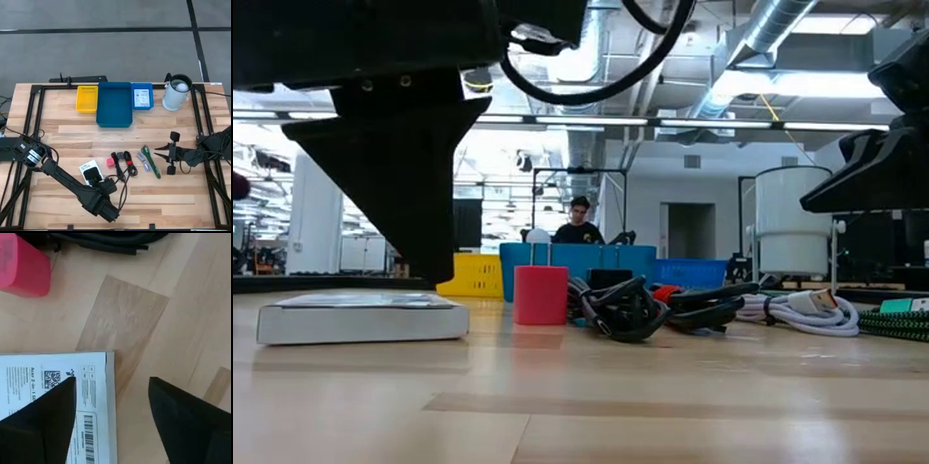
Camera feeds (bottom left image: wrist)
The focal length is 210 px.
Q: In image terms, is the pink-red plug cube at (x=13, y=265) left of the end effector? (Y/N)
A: Y
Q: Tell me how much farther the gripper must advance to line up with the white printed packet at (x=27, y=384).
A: 3 centimetres
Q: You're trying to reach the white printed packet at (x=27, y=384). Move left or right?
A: left
